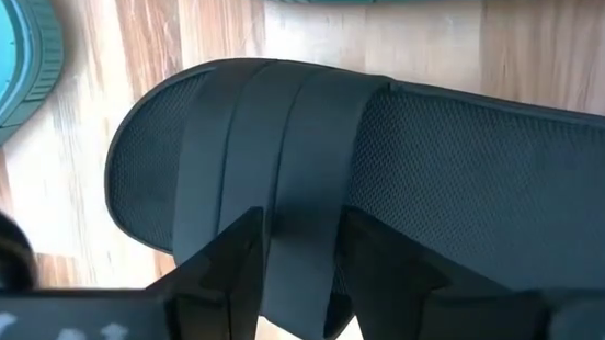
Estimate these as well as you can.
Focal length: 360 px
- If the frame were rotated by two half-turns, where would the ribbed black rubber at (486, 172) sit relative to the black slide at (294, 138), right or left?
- Right.
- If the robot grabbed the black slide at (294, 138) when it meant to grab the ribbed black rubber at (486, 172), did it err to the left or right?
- Left.
